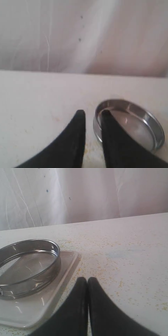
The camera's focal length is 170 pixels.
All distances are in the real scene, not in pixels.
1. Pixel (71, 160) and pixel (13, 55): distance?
roughly 765 mm
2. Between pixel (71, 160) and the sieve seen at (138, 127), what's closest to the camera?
pixel (71, 160)
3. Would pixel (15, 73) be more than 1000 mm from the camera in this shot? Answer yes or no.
no
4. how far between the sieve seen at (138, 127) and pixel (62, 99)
roughly 269 mm
